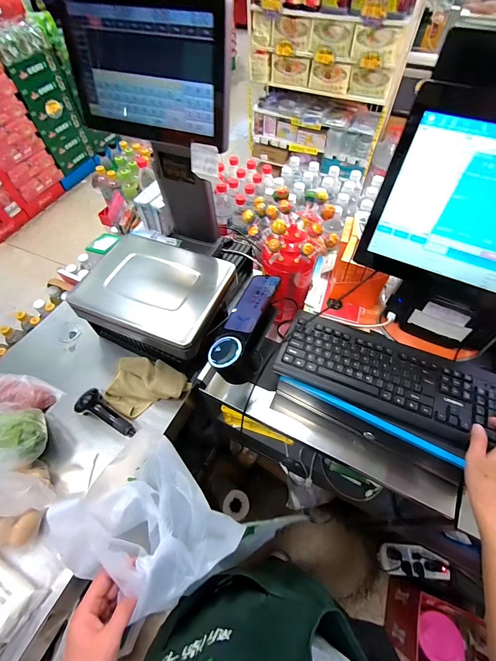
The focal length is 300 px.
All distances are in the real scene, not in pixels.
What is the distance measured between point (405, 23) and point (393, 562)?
8.607 ft

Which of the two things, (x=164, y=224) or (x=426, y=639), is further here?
(x=426, y=639)

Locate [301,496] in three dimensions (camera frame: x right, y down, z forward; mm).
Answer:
(193, 598, 1080)

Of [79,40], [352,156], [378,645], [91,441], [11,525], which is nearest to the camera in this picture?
[378,645]

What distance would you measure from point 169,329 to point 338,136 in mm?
2231

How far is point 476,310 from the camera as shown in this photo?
1.731ft

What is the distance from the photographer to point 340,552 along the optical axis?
1.270m

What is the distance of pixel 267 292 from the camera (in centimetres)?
64.1

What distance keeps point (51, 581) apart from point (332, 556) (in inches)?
44.41

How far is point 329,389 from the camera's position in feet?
1.913

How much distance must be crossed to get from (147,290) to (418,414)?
2.086 feet

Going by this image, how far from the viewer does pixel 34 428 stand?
63.2 cm

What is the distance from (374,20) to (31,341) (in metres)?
2.362

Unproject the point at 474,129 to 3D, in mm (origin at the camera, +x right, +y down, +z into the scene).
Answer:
(275, -244, 364)

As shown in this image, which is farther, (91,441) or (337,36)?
(337,36)

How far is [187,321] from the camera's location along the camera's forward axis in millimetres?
780

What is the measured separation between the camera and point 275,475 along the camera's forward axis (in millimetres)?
1181

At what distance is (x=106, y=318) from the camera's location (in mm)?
706

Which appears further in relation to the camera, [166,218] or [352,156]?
[352,156]

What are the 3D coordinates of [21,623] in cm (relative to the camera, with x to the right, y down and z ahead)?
(-38.6, 50.0, 51.1)

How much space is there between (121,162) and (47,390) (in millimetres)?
927

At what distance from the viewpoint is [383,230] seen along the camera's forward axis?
0.483m

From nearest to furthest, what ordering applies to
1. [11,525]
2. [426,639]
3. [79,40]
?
[79,40] < [11,525] < [426,639]
